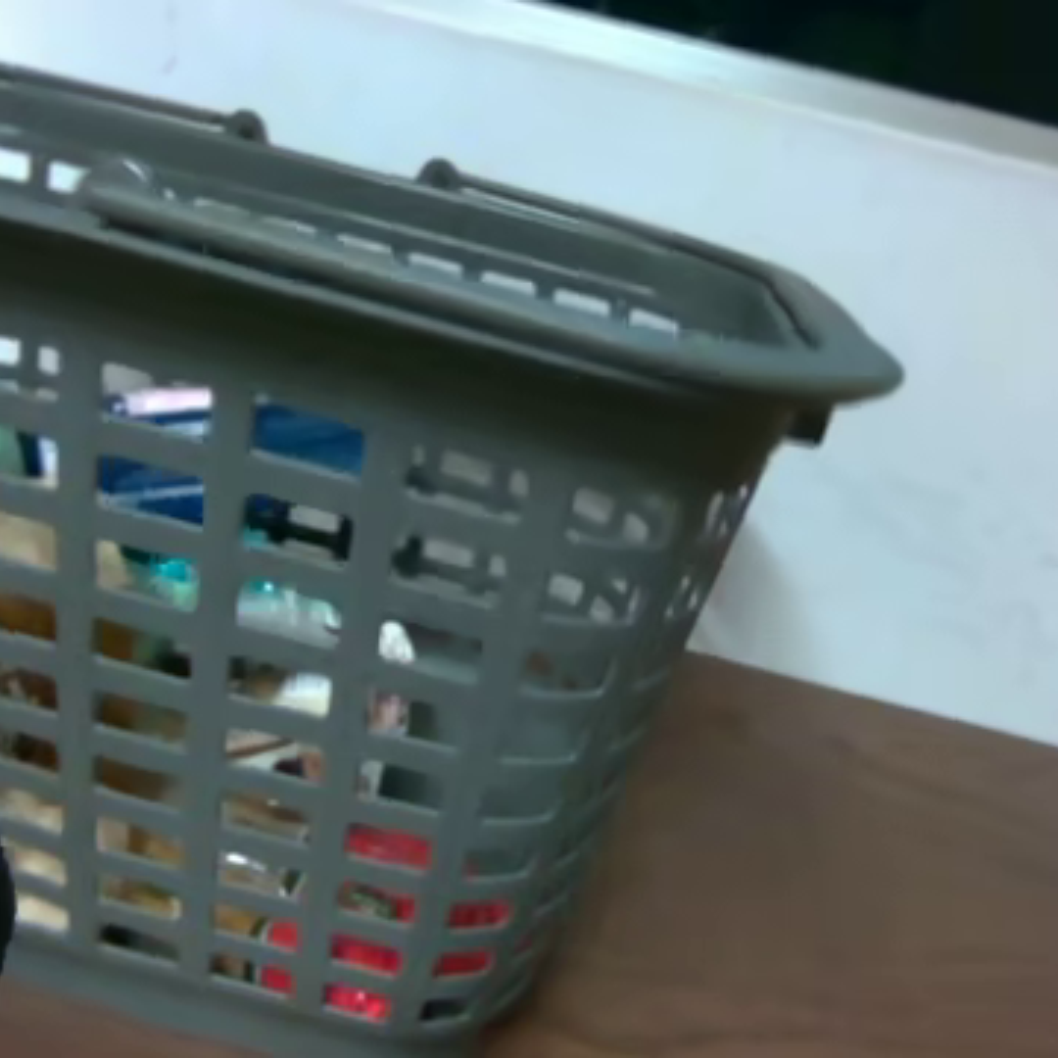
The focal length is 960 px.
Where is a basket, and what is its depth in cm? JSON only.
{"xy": [204, 459], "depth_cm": 21.7}
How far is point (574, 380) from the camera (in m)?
0.185
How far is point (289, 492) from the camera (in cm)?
21.8
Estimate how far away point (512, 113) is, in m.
0.549
